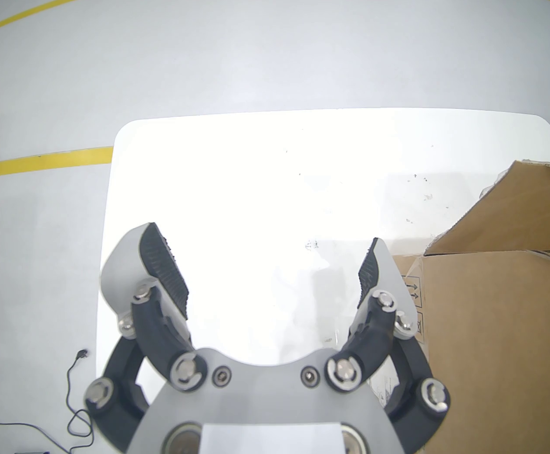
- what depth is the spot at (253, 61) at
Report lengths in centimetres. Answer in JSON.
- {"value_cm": 52.7}
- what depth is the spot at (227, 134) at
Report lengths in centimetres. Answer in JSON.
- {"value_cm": 43.2}
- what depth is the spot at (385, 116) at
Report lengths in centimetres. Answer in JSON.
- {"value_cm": 45.2}
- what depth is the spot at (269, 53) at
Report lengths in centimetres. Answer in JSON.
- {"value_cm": 53.5}
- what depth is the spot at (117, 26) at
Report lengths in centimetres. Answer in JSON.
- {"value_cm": 58.8}
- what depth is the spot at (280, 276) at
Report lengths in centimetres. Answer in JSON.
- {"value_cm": 36.3}
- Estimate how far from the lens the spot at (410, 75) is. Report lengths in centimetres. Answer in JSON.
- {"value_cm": 51.3}
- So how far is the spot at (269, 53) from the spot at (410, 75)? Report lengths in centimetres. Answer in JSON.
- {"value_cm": 37.0}
